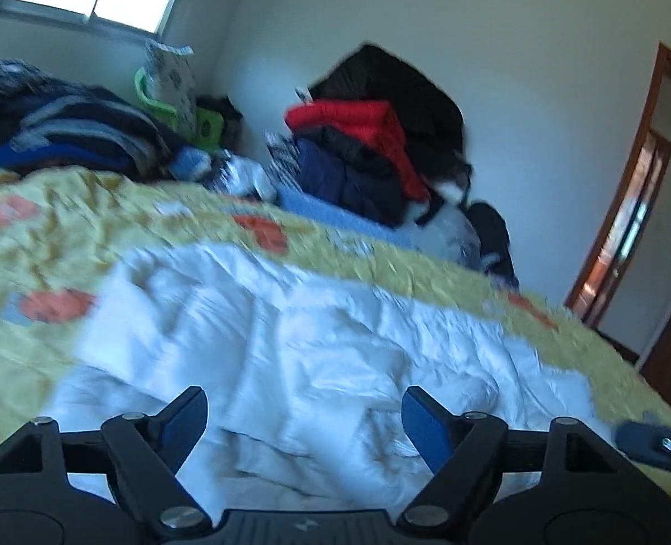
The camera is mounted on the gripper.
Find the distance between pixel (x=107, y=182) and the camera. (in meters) ~0.565 m
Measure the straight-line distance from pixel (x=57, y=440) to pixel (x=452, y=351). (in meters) ~0.344 m
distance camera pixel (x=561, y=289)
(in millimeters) ~2116 mm
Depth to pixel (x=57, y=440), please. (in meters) ~0.072 m
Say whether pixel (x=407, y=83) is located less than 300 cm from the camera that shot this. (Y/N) Y
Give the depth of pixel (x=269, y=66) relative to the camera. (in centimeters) ~247.7 cm
